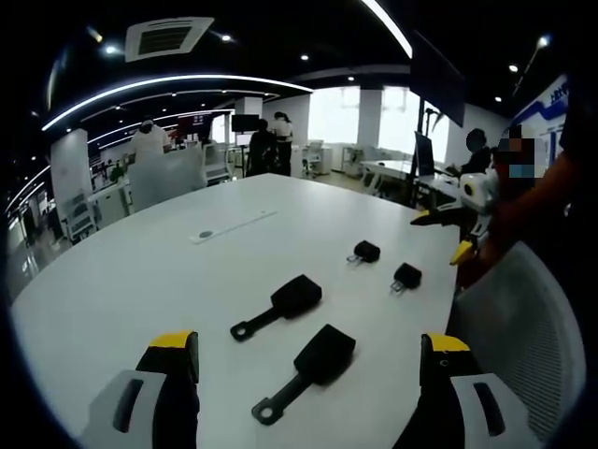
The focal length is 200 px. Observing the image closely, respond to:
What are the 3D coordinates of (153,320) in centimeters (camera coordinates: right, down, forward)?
(-27.2, 14.2, 24.8)

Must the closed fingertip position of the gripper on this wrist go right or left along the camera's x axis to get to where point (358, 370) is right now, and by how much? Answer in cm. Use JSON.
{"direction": "right", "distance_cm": 6.3}

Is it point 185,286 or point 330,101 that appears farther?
point 330,101

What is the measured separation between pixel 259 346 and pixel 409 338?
0.227m

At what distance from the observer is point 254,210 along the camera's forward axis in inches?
26.40

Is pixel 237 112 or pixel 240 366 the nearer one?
pixel 240 366

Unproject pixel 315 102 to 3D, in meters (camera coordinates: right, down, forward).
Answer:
(0.212, -4.048, 4.848)

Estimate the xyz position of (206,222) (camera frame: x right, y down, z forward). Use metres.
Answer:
(-0.332, -0.057, 0.589)

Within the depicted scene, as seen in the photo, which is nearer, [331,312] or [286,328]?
[286,328]

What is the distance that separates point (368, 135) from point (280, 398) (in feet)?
17.131

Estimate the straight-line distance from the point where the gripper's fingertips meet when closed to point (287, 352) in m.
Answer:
0.161

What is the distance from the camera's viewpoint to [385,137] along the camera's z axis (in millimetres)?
4090

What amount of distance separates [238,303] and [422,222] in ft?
1.191

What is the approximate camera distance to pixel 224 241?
485mm

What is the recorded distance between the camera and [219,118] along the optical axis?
5.506m

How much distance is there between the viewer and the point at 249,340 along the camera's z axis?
25.1 cm

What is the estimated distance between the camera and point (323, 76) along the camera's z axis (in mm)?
3889

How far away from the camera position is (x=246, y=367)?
0.214m

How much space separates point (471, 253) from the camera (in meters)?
0.250

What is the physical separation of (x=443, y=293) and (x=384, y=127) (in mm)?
4888

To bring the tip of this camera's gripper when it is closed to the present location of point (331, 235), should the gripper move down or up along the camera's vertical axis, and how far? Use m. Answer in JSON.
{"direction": "up", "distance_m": 0.070}

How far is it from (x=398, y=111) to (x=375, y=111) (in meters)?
0.603

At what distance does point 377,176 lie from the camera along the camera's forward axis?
225.4cm

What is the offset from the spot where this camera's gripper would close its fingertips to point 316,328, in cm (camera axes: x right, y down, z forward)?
(0.9, 7.6, 16.3)

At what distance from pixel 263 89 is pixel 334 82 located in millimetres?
2193

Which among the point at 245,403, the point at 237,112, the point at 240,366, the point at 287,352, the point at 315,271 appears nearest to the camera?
the point at 245,403

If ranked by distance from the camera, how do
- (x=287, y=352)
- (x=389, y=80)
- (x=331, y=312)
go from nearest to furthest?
(x=287, y=352) → (x=331, y=312) → (x=389, y=80)
